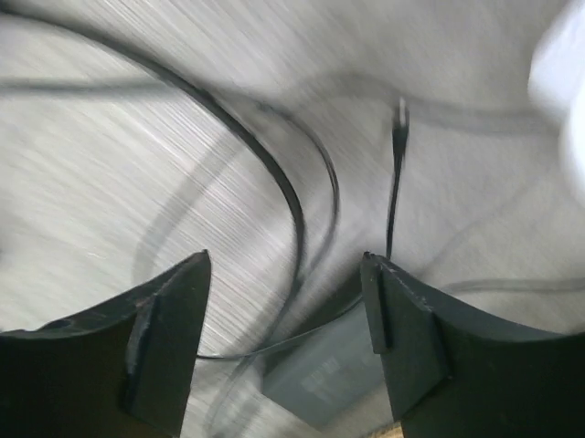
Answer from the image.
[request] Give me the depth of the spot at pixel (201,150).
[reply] Looking through the camera, the spot at pixel (201,150) is about 21.3 cm away.
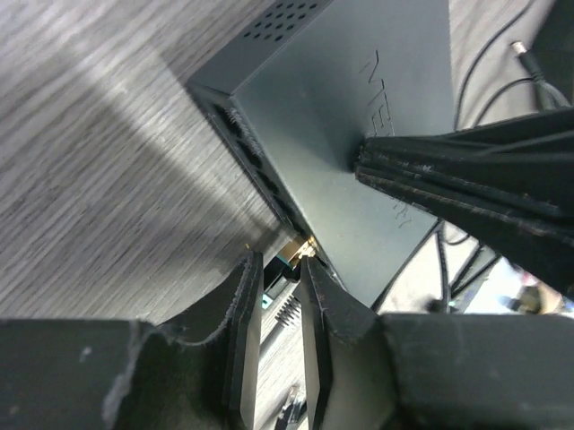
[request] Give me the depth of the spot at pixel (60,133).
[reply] Looking through the camera, the spot at pixel (60,133) is about 8.8 cm away.
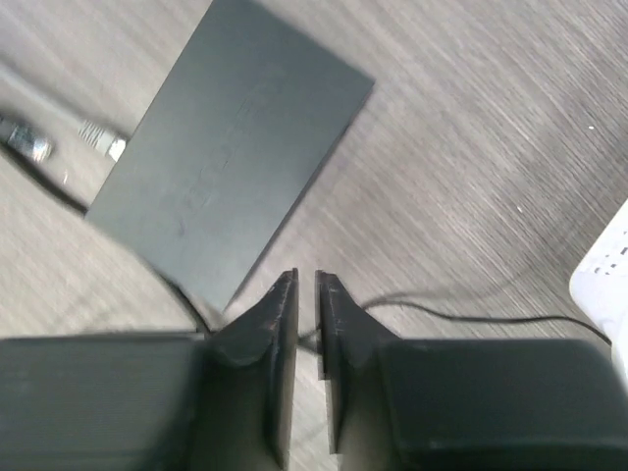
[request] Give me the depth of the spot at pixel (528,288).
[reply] Looking through the camera, the spot at pixel (528,288) is about 24.2 cm away.
